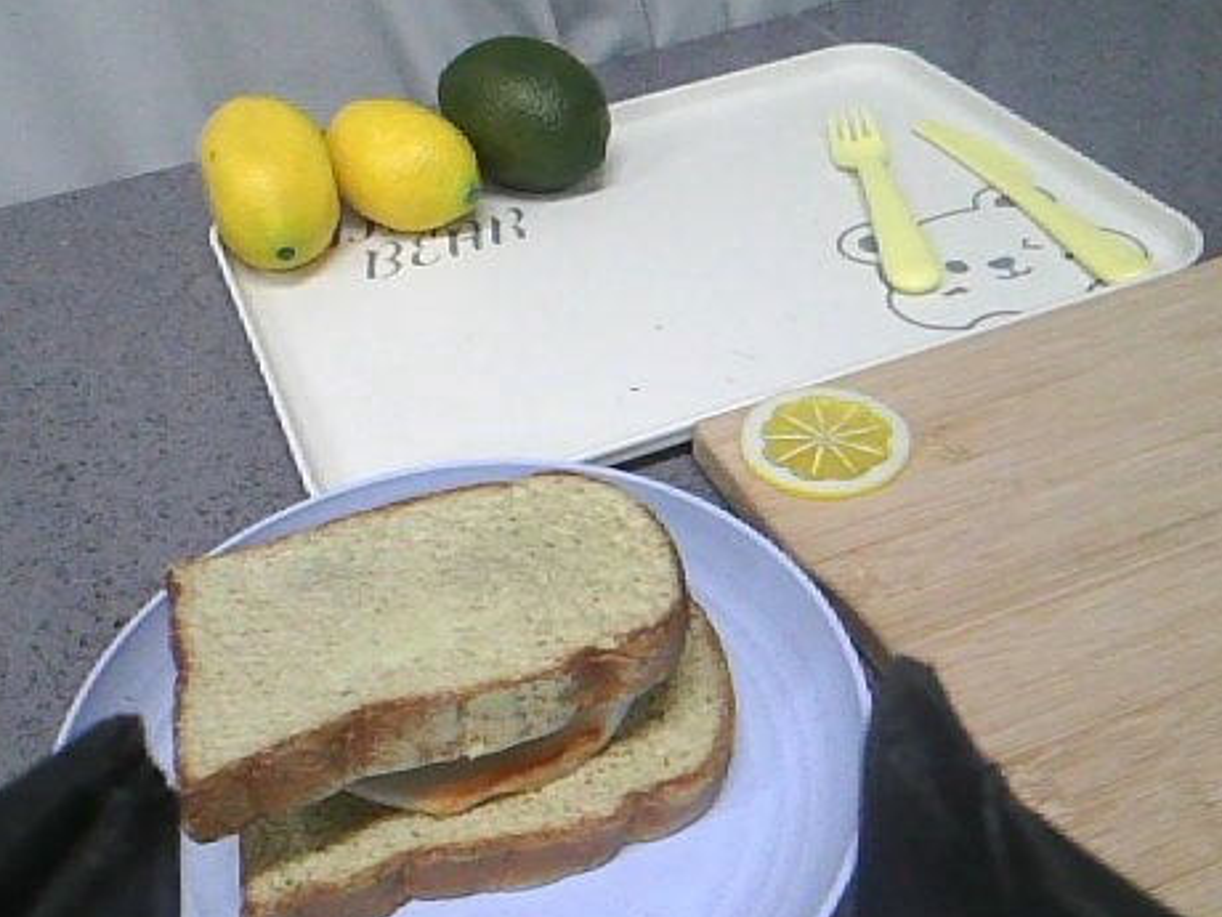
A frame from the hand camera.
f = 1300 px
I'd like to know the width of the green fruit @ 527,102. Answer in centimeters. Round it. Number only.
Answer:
6
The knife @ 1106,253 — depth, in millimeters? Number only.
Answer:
538
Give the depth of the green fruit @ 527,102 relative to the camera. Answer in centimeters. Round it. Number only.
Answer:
60
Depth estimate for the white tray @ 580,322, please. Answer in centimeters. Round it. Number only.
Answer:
55
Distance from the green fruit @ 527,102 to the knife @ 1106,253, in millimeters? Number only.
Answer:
259
